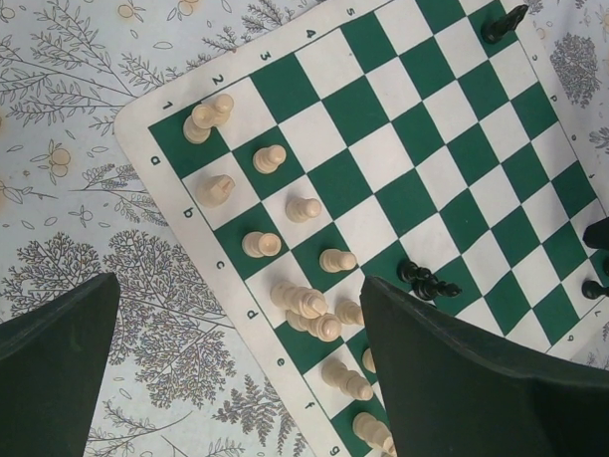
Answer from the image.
To get my fingers lined up with the small black chess pawn @ [592, 290], which way and how far do I move sideways?
0.282 metres to the right
Compared with the jaws, is the green-and-white checked chessboard @ [411, 112] on the left or the right?
right
How far should I advance the hand so its fingertips are level with the green-and-white checked chessboard @ [411, 112]?
0.184 metres
Robot, how far forward along the tool axis is the small black chess pawn @ [592, 290] from your fingertips?
0.103 metres
